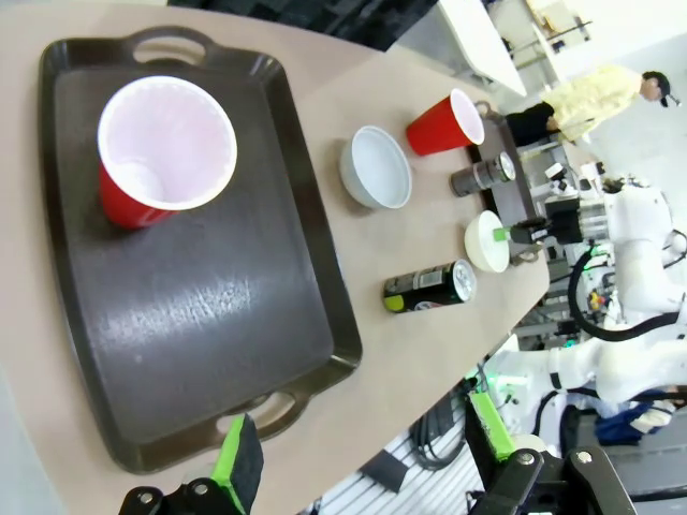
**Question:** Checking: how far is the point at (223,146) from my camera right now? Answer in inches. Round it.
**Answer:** roughly 11 in

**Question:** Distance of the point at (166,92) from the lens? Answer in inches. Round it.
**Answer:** roughly 10 in

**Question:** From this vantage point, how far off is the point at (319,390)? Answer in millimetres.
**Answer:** roughly 412 mm

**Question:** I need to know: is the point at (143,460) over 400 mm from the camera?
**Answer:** nope

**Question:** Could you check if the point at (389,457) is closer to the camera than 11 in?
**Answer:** nope

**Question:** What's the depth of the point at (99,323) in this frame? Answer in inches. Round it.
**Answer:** roughly 11 in

